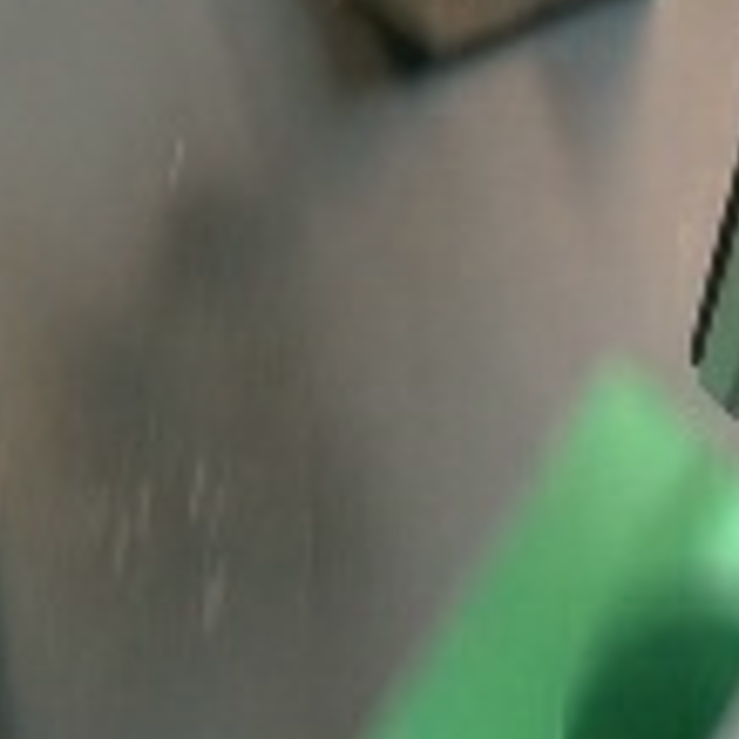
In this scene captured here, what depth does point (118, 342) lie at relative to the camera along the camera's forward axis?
10.97 inches

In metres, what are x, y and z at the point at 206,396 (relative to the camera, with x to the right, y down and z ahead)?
(-0.041, 0.005, 0.271)

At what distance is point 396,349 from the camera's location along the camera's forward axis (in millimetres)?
275

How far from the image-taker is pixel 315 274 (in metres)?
0.284

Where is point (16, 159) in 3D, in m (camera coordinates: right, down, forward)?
(-0.099, -0.045, 0.304)

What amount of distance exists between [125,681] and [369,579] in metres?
0.057

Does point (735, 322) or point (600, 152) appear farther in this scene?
point (600, 152)

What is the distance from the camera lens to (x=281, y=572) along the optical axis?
25.2 centimetres

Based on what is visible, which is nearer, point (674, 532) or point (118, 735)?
point (674, 532)

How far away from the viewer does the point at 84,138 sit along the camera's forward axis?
0.306m

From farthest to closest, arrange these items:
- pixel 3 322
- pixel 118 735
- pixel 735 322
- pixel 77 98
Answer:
pixel 77 98 > pixel 3 322 > pixel 118 735 > pixel 735 322

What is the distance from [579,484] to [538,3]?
7.58 inches

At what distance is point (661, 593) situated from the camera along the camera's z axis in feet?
0.461

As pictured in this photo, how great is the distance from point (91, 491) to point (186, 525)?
2.5 centimetres

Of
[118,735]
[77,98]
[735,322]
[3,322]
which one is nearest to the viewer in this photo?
[735,322]

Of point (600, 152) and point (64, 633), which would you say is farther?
point (600, 152)

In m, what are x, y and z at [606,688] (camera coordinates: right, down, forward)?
(0.034, 0.034, 0.152)

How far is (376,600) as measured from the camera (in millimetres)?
248

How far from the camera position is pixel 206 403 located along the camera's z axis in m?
0.271

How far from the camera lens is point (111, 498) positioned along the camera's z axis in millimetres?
261

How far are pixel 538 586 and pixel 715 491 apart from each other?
2.7cm

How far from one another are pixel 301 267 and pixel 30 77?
0.324 ft

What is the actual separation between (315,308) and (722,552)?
0.510ft
